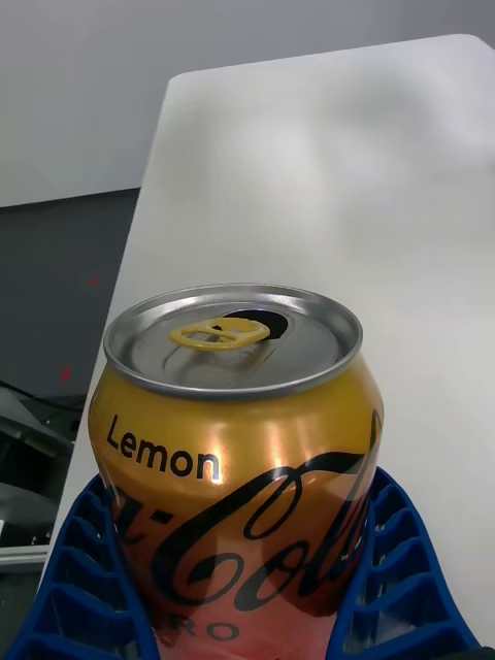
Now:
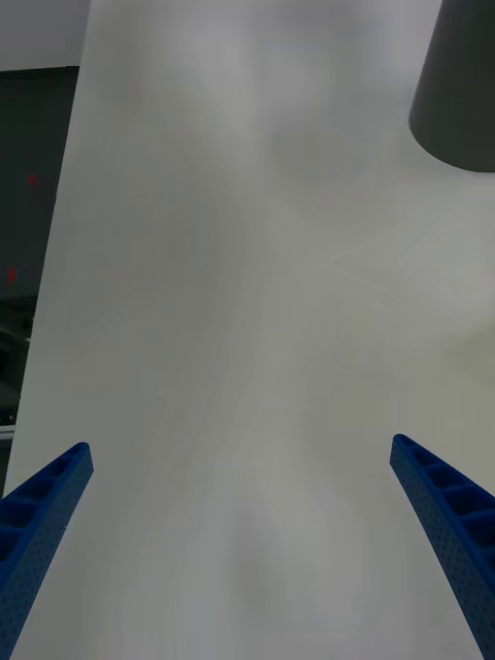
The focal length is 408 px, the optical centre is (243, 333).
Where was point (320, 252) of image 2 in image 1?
[419, 335]
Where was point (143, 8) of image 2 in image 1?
[205, 120]
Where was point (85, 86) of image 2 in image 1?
[149, 185]
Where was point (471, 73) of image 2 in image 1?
out of view
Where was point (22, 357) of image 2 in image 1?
[68, 462]
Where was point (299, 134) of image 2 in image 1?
[373, 213]
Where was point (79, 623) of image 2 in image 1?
out of view
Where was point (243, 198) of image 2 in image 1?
[319, 280]
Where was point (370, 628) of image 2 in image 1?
out of view
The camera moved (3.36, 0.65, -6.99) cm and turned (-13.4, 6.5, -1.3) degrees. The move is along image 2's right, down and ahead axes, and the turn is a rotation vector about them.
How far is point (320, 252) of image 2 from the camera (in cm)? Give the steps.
Match in image 1: (419, 335)
Lens distortion: small
Without the rotation = (419, 335) rotated by (13.4, -6.5, 1.3) degrees = (371, 243)
Shift in x = 371 - 320 = 51 px
Pixels from centre = 371 - 243 = 128 px
Depth = (focal length * move right - pixels from centre * move ahead) / shift = (408 * 3.36 - 128 * (-6.99)) / 51 = (1370.88 - (-894.72)) / 51 = 2265.6 / 51 = 44.4 cm
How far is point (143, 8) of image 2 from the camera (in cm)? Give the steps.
Match in image 1: (205, 120)
Lens distortion: too large to triangulate
Estimated depth: about 65.1 cm
